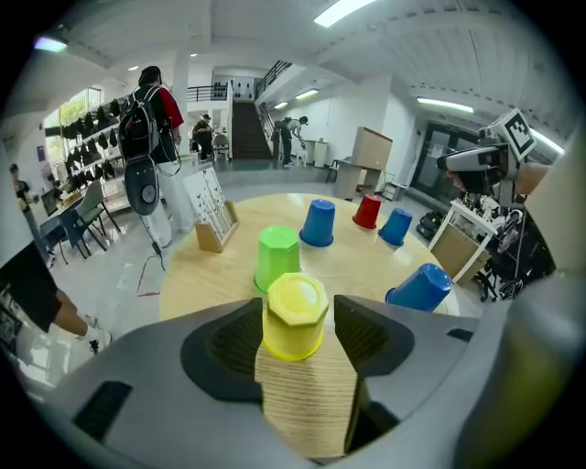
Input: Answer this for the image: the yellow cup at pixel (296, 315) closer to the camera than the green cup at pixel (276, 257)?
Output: Yes.
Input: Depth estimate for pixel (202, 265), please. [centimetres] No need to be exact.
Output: 20
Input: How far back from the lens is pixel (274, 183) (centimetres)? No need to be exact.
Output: 296
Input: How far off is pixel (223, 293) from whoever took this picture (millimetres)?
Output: 168
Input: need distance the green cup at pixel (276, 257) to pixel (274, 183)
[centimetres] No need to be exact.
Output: 305
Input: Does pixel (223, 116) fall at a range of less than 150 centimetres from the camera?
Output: No.
